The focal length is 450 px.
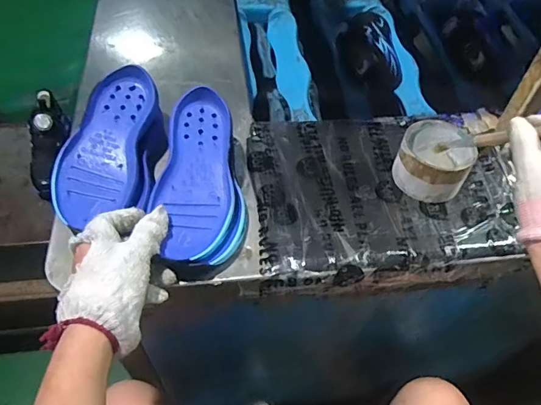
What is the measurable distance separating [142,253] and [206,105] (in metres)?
0.21

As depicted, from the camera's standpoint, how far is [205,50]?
689 mm

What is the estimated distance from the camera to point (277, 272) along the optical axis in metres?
0.47

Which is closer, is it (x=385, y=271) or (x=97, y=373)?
(x=97, y=373)

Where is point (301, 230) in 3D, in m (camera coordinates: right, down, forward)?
(0.034, 0.031, 0.490)

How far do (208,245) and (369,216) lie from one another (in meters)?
0.19

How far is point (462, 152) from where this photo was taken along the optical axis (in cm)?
52.2

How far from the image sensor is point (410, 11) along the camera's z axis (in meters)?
0.92

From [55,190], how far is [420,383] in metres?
0.53

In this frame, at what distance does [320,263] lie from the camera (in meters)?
0.47

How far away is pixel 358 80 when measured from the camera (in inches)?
29.07

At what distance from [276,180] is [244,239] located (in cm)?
8.9

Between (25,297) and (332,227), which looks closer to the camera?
(332,227)

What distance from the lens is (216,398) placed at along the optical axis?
82.9cm

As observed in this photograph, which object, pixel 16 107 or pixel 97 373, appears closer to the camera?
pixel 97 373

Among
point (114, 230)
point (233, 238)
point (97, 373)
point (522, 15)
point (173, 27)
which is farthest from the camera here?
point (522, 15)

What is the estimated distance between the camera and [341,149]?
0.57m

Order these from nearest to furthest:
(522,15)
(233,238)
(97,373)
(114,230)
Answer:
(97,373) < (114,230) < (233,238) < (522,15)

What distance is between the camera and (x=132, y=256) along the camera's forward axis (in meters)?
0.39

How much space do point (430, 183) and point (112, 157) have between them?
35.8 centimetres

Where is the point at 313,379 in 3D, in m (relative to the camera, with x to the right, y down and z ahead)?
(0.090, 0.372, 0.937)

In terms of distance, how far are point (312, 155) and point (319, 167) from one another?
21 mm

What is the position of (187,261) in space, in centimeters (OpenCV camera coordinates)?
(-8.1, 5.7, 43.3)
